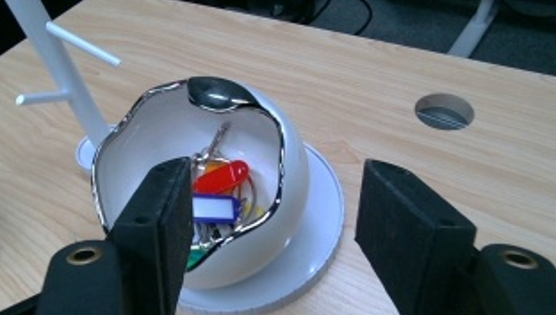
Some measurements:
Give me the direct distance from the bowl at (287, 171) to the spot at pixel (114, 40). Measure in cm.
40.1 centimeters.
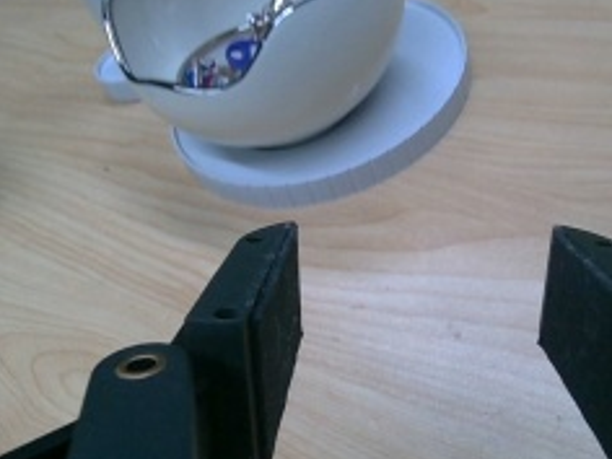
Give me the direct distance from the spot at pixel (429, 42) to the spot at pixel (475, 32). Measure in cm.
3.8 centimeters.
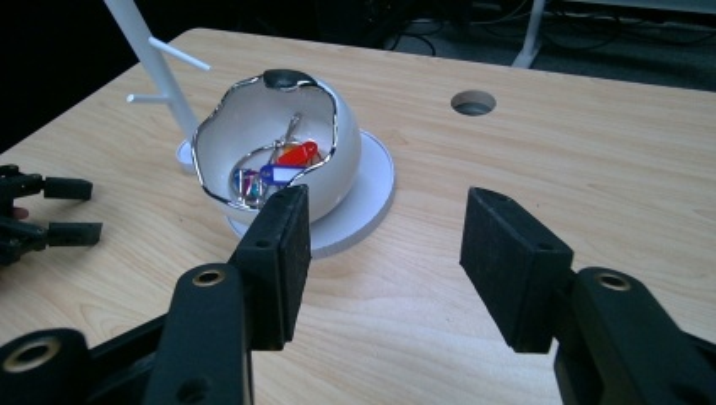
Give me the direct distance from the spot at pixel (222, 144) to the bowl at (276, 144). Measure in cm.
5.2 centimeters.
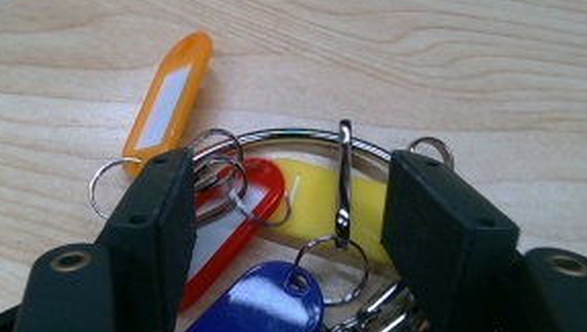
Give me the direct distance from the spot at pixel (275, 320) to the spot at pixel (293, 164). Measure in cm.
4.2 centimeters.
